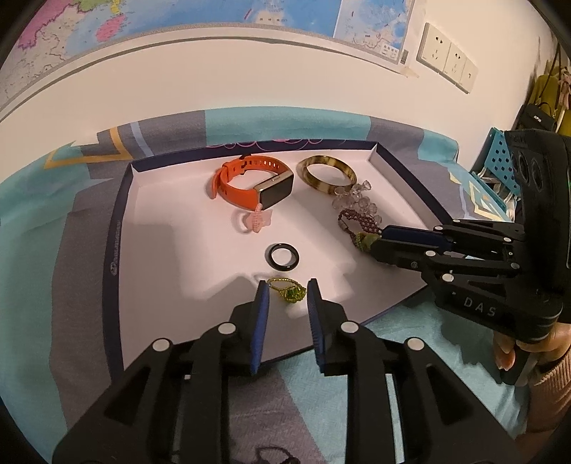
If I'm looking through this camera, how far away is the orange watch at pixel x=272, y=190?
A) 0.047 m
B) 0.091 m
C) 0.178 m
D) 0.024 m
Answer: C
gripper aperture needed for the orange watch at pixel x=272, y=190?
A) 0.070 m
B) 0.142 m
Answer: A
